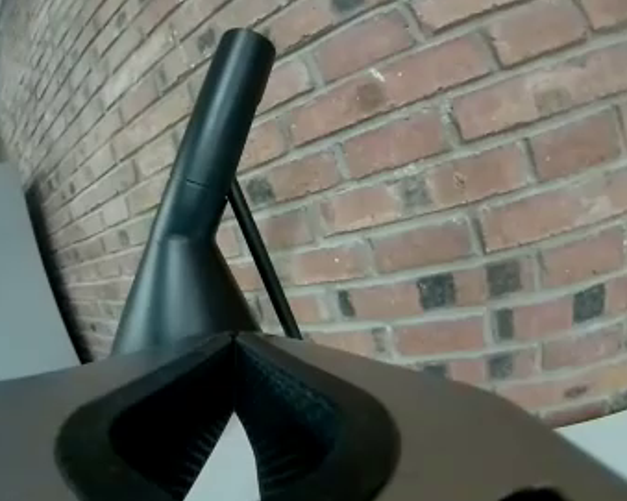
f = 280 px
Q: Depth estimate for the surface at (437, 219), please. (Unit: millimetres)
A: ~303 millimetres
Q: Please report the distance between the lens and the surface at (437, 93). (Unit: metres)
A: ~0.257 metres
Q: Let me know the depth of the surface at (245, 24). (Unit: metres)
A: ~0.280 metres
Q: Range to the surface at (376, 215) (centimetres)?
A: ~32.2 centimetres
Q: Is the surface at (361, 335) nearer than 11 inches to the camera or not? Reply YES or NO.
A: NO
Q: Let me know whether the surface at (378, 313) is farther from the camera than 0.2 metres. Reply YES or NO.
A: YES
